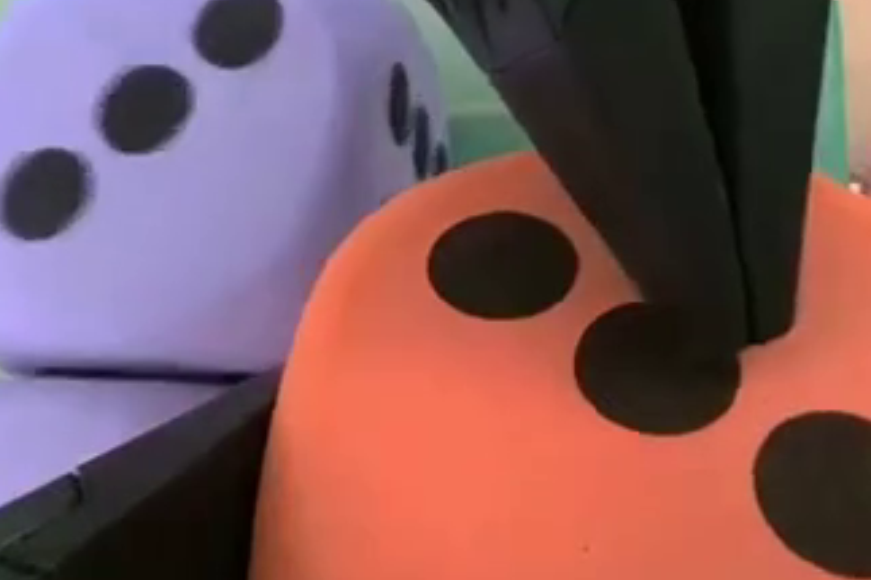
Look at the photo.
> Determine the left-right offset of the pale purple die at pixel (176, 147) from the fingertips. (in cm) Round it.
Left 7 cm.
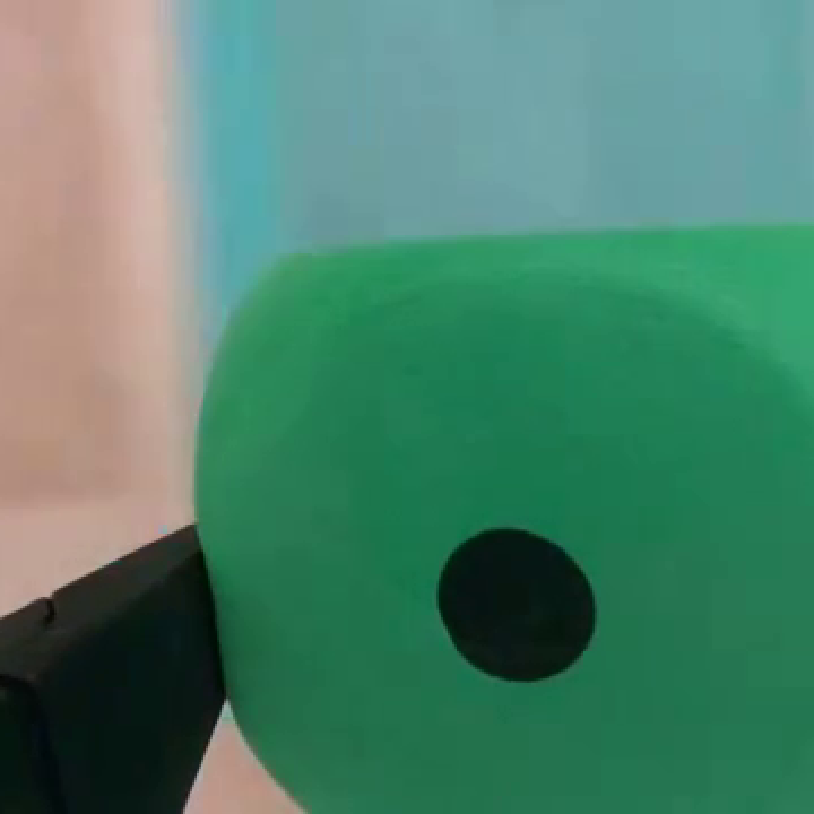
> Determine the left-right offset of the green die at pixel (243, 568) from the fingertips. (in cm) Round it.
Left 4 cm.
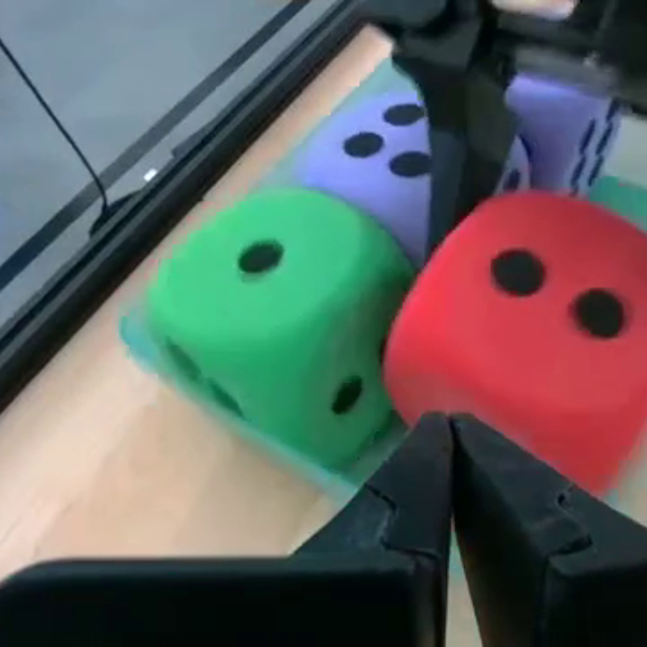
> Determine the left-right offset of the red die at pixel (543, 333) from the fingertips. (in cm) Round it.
Right 3 cm.
